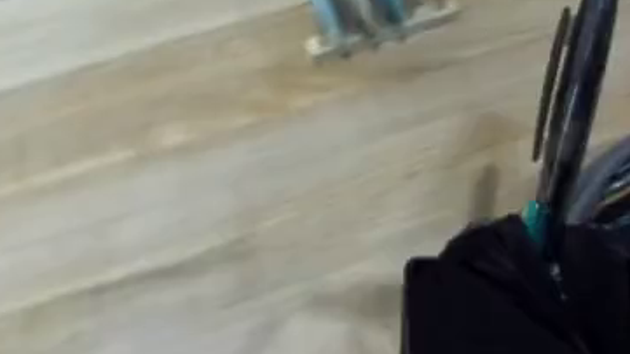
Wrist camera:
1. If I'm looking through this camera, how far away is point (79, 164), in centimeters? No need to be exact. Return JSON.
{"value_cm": 54}
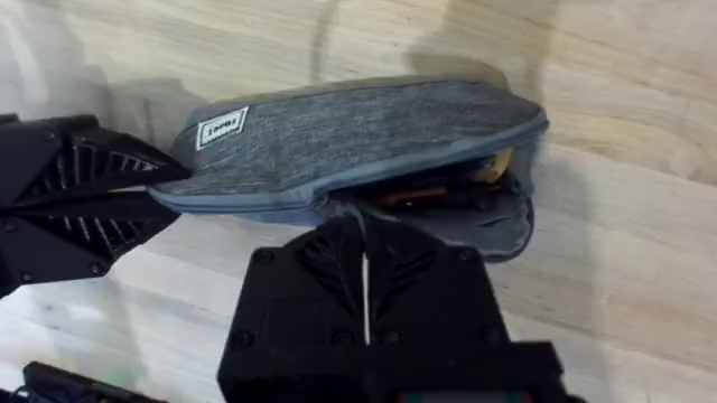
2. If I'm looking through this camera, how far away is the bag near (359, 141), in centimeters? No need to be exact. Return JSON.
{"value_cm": 22}
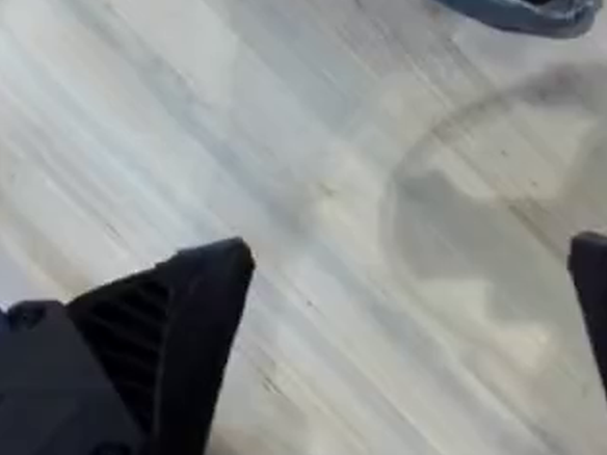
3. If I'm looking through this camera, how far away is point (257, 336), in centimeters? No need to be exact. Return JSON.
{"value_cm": 49}
